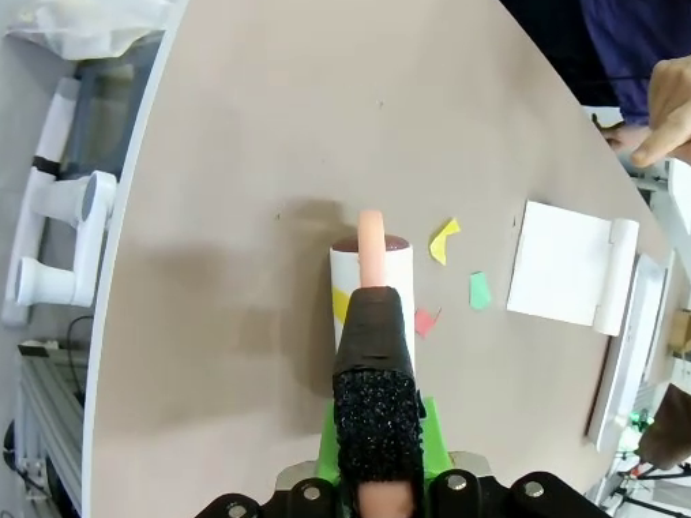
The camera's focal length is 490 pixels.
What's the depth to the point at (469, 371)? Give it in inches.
15.8 inches

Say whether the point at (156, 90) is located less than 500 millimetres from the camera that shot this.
yes

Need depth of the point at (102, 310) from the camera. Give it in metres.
0.186 metres

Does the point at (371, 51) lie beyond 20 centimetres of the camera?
yes

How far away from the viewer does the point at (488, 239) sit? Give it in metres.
0.390 metres

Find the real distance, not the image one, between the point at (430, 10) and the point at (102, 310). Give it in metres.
0.267 metres

